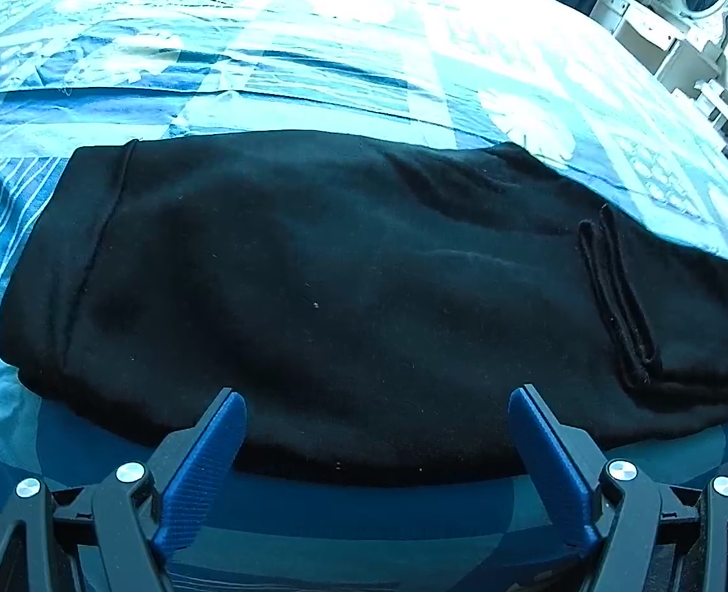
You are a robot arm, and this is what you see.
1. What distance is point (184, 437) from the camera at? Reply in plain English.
8.3 centimetres, roughly.
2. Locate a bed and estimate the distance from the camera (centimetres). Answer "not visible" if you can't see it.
(313, 0), 44.2 centimetres
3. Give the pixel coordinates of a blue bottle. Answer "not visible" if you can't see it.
not visible
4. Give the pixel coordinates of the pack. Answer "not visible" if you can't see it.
not visible
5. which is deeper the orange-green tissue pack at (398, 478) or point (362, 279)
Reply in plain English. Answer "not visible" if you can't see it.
not visible
